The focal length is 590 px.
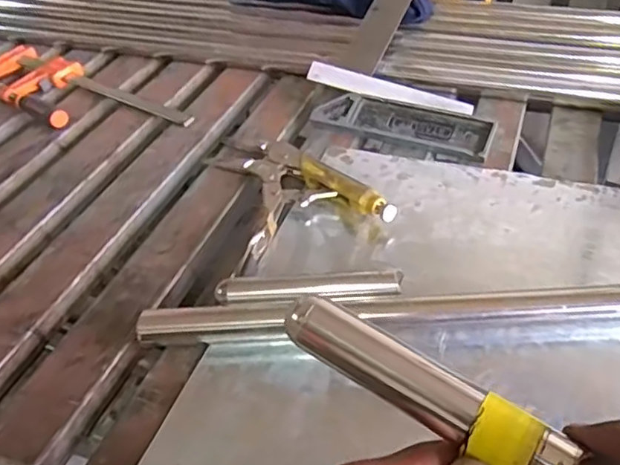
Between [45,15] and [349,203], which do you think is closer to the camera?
[349,203]

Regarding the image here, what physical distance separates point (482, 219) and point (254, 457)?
9.93 inches

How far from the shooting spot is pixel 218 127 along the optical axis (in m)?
0.63

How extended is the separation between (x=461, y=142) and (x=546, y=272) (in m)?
0.17

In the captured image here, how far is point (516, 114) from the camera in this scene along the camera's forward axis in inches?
23.18

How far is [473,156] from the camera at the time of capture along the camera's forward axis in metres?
0.53

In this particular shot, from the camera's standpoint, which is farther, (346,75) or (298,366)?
(346,75)

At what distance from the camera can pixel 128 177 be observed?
1.876ft

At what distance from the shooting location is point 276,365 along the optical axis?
1.331ft

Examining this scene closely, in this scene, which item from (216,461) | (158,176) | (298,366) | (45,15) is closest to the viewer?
(216,461)

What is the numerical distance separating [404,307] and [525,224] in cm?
14.3

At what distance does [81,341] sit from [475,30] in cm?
53.3

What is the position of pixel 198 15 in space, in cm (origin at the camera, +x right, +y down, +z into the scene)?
(-14.6, -28.6, 78.1)

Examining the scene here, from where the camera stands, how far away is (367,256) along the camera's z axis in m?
0.47

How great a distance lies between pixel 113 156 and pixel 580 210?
0.44m

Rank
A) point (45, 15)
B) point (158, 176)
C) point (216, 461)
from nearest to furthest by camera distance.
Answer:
1. point (216, 461)
2. point (158, 176)
3. point (45, 15)

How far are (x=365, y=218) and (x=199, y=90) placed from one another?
0.30 metres

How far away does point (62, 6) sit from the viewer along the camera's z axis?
34.82 inches

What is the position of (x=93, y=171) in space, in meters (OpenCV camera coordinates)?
(-0.207, -0.060, 0.593)

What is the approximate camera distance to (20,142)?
0.64 m

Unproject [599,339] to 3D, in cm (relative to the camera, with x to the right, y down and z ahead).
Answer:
(19.4, 7.2, 38.8)

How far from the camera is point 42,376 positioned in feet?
1.41
